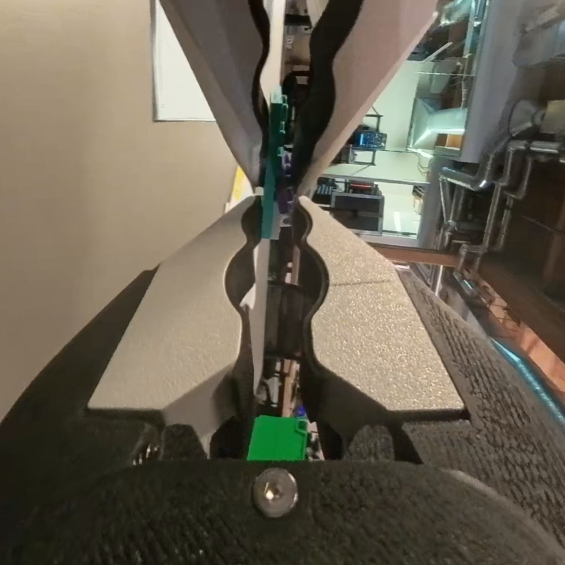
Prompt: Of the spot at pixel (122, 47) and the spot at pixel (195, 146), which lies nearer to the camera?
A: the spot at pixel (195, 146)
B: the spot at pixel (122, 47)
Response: B

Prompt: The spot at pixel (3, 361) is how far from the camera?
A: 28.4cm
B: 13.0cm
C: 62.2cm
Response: B

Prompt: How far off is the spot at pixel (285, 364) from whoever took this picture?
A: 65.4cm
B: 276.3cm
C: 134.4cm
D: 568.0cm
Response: B

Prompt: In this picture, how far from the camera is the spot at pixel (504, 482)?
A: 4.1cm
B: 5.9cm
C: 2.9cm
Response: B

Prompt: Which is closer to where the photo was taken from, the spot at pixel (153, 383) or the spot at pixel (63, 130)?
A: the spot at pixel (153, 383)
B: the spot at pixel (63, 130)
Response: A

